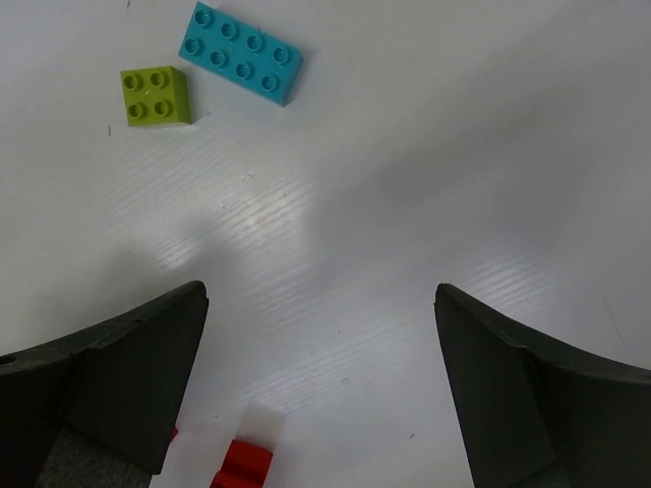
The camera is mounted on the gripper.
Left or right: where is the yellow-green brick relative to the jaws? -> Left
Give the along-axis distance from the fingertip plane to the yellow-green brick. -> 13.3 cm
